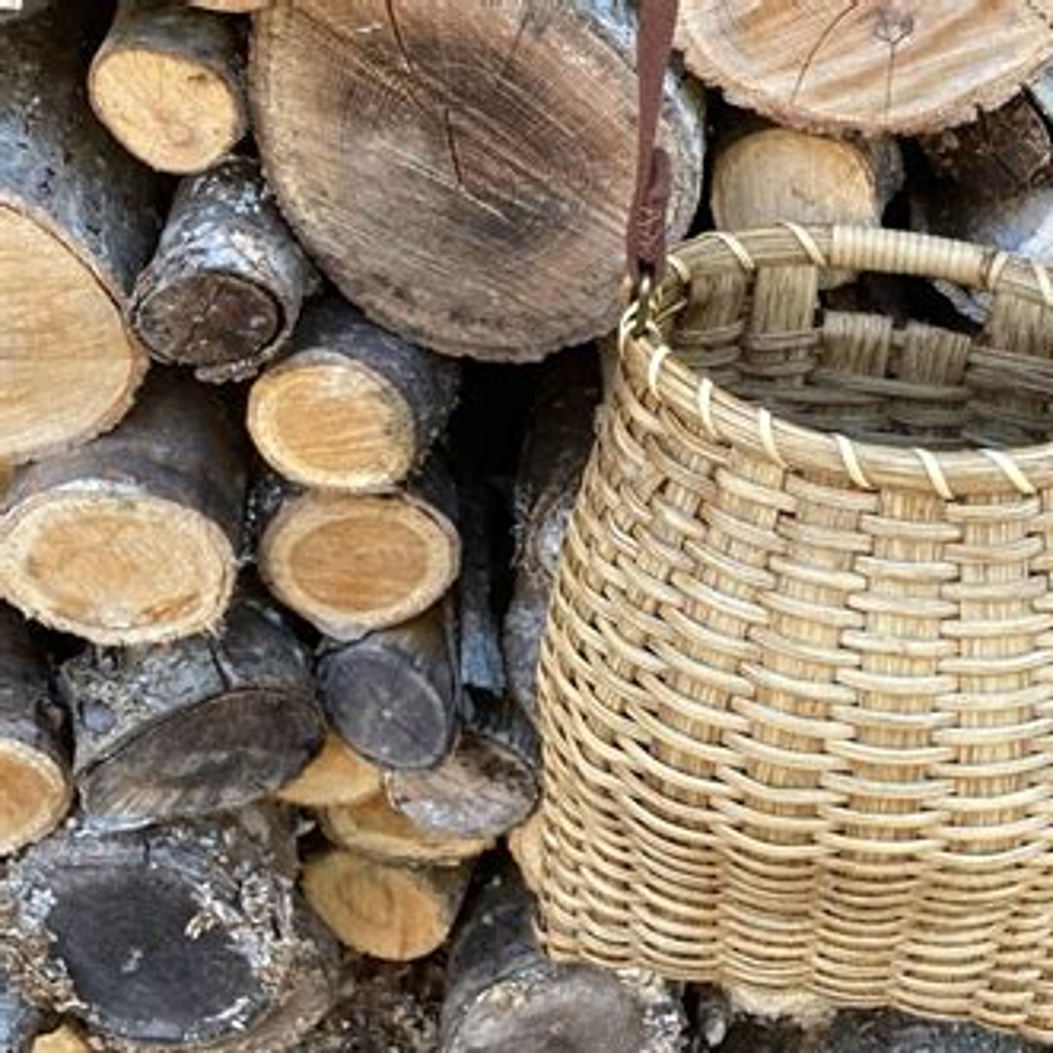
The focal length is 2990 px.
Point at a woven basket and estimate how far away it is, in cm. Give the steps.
Pixel: (863, 641)
Endpoints: (825, 1003), (908, 233)
Size in pixels = sqrt((908 - 825)^2 + (1003 - 233)^2) = 774 px
True size ≈ 25.5 cm
Depth = focal length * true size / size in pixels = 2990 * 25.5 / 774 = 98.5 cm
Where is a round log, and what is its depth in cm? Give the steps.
Pixel: (192, 720)
Endpoints: (74, 765), (313, 679)
Size in pixels = sqrt((313 - 74)^2 + (765 - 679)^2) = 254 px
True size ≈ 10.1 cm
Depth = focal length * true size / size in pixels = 2990 * 10.1 / 254 = 118.9 cm
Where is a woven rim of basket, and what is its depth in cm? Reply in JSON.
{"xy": [898, 459], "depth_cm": 94.6}
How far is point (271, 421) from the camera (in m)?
1.125
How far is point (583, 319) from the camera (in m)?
1.118
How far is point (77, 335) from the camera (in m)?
1.115
